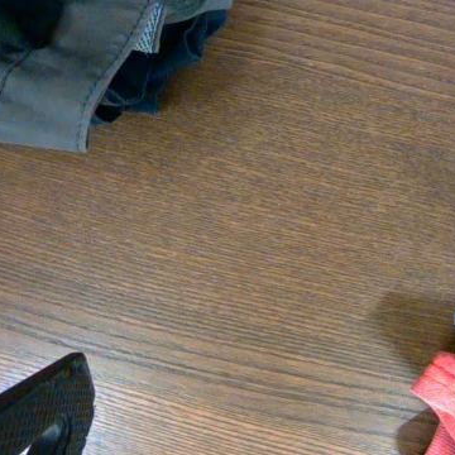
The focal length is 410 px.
Question: How far am I from the black garment @ <4, 25>, measured at the fingertips? (in cm) Answer in JSON.
Answer: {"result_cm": 14.9}

